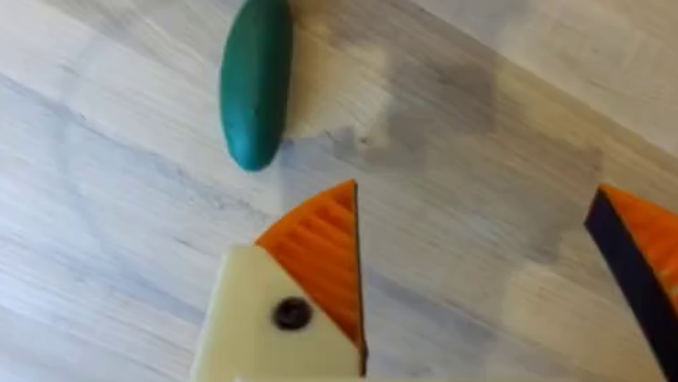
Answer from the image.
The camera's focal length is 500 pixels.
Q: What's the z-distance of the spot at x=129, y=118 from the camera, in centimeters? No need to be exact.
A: about 29 centimeters
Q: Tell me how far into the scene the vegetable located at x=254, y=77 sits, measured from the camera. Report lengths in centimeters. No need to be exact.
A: about 26 centimeters
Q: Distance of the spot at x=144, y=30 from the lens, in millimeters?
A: about 285 millimeters
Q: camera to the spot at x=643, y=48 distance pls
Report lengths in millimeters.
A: about 276 millimeters
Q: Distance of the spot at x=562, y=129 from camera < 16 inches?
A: yes
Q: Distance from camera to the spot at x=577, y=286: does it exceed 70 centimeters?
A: no
